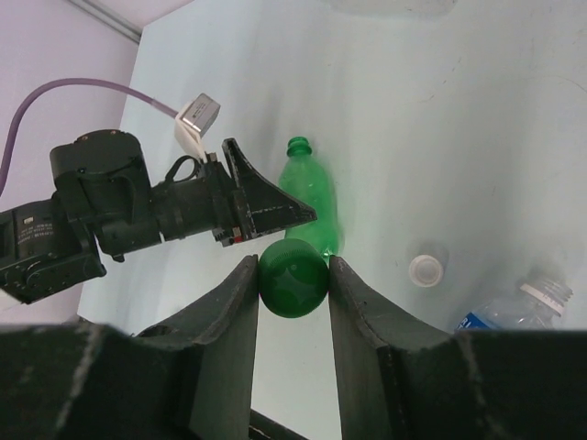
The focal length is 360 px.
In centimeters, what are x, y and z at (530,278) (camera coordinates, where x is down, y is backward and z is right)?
(4.8, -30.5, 20.0)

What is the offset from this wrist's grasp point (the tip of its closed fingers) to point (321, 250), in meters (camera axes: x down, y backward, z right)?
(0.015, -0.254, 0.028)

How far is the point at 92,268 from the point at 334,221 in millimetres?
253

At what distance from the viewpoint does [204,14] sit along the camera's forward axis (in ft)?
2.34

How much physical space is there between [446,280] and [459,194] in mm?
85

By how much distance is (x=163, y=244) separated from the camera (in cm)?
64.2

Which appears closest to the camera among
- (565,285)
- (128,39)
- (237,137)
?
(565,285)

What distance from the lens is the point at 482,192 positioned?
341 mm

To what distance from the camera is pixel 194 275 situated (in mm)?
574

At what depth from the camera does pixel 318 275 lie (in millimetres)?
142

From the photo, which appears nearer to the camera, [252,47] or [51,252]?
[51,252]

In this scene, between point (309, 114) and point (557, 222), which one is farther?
point (309, 114)

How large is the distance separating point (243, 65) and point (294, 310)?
0.56m

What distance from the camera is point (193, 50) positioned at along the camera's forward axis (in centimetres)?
71.2

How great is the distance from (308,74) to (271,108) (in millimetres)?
74

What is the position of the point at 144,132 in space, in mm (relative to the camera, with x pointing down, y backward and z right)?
(-194, -771, -331)

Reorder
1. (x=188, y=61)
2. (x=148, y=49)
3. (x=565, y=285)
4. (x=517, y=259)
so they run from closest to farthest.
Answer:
(x=565, y=285)
(x=517, y=259)
(x=188, y=61)
(x=148, y=49)

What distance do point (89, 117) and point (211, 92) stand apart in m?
0.39

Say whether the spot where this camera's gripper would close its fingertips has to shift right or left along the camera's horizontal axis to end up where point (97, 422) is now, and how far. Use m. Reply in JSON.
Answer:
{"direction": "left", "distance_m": 0.016}

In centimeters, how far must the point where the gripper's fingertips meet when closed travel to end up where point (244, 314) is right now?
6.5

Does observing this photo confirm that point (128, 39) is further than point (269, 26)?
Yes

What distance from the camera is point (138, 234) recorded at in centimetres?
33.6

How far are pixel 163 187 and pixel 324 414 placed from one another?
0.982 feet

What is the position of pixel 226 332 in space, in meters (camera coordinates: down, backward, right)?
(0.023, -0.076, -0.015)

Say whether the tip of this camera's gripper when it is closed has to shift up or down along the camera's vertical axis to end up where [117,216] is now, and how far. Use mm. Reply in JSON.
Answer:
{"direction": "up", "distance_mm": 22}

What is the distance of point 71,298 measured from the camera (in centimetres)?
83.6

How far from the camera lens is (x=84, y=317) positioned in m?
0.77
